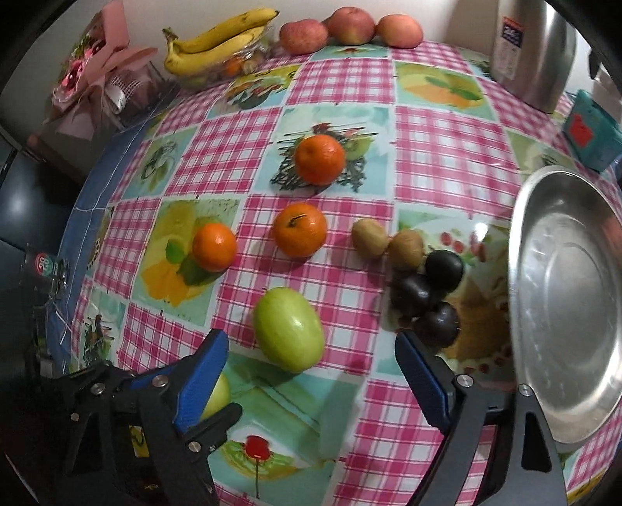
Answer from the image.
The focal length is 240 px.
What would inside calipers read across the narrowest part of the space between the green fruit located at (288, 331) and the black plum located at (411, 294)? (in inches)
1.7
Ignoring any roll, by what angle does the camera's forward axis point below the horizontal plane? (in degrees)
66
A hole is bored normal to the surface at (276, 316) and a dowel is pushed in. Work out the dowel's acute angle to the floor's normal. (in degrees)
7
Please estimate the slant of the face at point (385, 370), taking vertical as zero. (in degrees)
90
